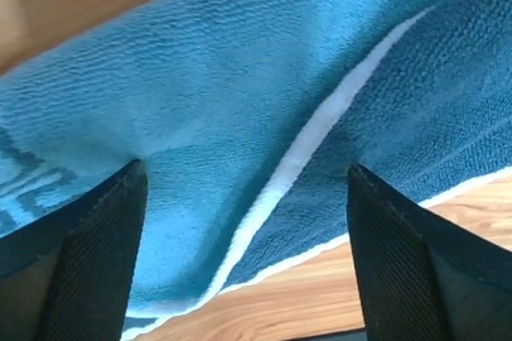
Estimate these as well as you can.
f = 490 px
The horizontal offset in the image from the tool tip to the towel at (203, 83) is 1.1 centimetres to the left.
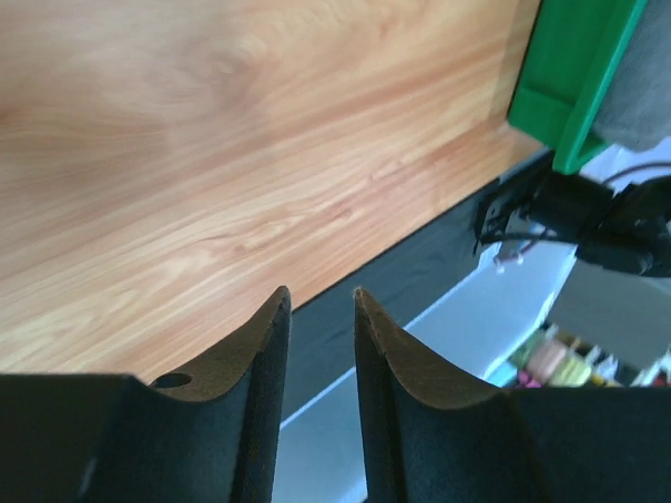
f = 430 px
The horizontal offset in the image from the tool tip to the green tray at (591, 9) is 15.9 centimetres to the right.
